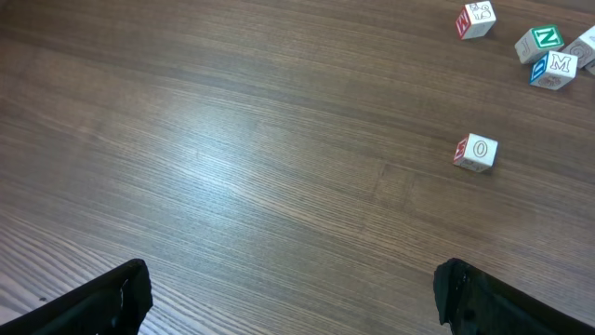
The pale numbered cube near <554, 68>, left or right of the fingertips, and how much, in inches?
right by 11.9 inches

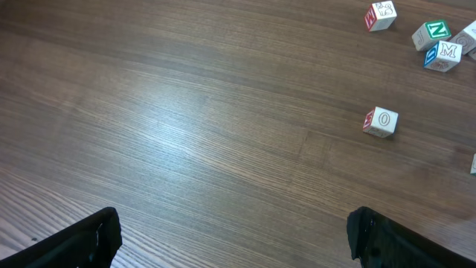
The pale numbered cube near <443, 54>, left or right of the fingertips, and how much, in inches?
right by 11.9 inches

